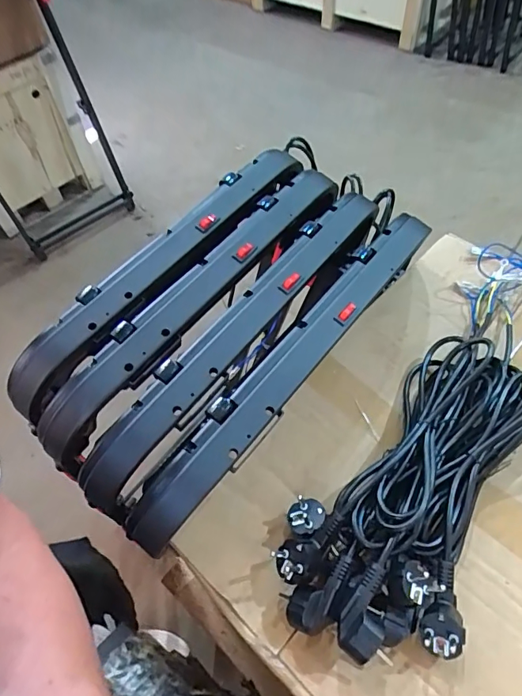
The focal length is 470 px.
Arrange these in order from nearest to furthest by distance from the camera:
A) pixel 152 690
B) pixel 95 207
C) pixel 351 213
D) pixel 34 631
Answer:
pixel 34 631 < pixel 152 690 < pixel 351 213 < pixel 95 207

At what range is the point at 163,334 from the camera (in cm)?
47.5

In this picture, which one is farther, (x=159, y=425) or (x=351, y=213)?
(x=351, y=213)

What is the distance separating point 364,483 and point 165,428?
194mm

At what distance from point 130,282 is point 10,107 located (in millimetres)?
1859

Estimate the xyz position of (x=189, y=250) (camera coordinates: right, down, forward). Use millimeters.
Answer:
(-84, -114, 550)

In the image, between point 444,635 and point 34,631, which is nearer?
point 34,631

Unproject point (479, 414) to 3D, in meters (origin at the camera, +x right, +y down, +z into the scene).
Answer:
(0.232, 0.070, 0.499)

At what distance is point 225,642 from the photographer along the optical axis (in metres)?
0.627

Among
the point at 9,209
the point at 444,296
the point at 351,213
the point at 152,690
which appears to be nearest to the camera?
the point at 152,690

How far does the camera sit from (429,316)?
0.585 m

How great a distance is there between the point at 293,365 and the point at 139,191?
8.511ft

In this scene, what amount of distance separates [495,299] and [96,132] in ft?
6.721

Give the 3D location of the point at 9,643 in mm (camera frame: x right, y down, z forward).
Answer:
(-172, 203, 322)

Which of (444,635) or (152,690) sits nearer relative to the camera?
(444,635)

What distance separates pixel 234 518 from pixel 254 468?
56mm

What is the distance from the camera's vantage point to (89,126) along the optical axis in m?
2.089

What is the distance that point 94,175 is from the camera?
2.260 m

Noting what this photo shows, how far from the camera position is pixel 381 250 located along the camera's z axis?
1.670ft

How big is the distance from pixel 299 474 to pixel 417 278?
0.310 metres

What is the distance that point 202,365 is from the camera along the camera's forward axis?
453mm

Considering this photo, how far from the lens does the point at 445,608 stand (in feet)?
1.309

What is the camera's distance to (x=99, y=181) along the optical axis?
228.3 cm
